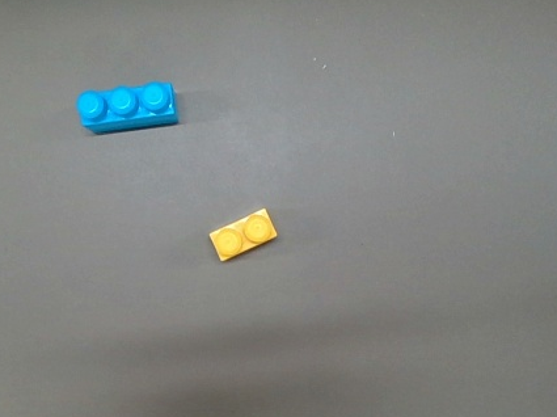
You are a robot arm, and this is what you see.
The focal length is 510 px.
(1) Suppose a light puff of air blows the blue brick located at (123, 108) slightly toward the camera's left. Do the blue brick located at (123, 108) and the small yellow-orange plastic block located at (252, 230) end up closer together or further apart?
Solution: Further apart
(2) To spot the blue brick located at (123, 108) near the beginning of an edge-to-edge sweep of the photo, should the sweep begin at the left or right edge?
Solution: Left
